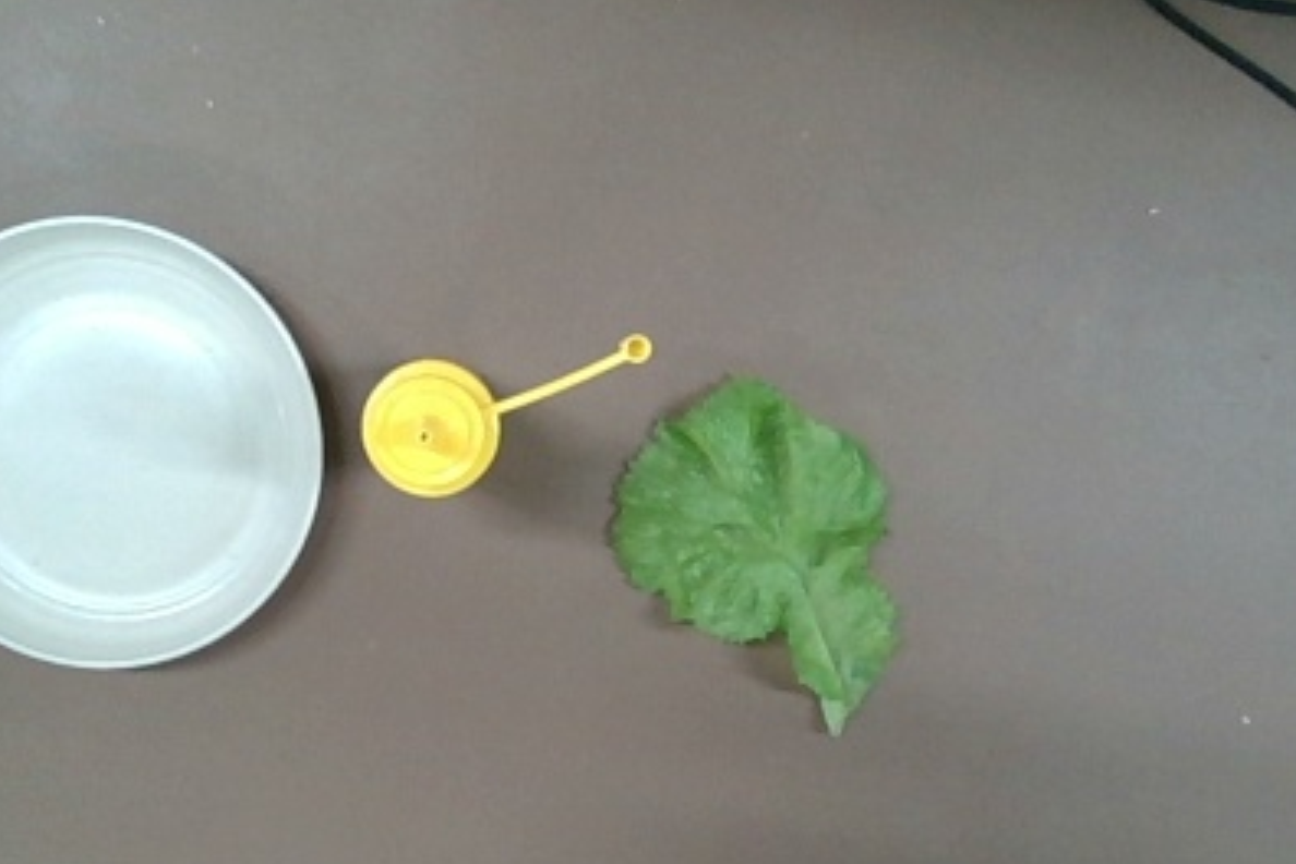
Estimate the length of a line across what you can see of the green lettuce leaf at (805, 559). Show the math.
Real size: about 14.6 cm
Edge pixels: (648, 444), (899, 628)
Size in pixels = sqrt((899 - 648)^2 + (628 - 444)^2) = 311 px
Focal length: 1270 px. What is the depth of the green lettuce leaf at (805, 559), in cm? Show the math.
Depth = focal length * real size / size in pixels = 1270 * 14.6 / 311 = 59.6 cm
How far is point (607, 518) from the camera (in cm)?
59.2
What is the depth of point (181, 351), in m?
0.568
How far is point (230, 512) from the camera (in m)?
0.576
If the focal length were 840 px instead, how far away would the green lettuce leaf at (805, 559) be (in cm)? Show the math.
Depth = focal length * real size / size in pixels = 840 * 14.6 / 311 = 39.4 cm
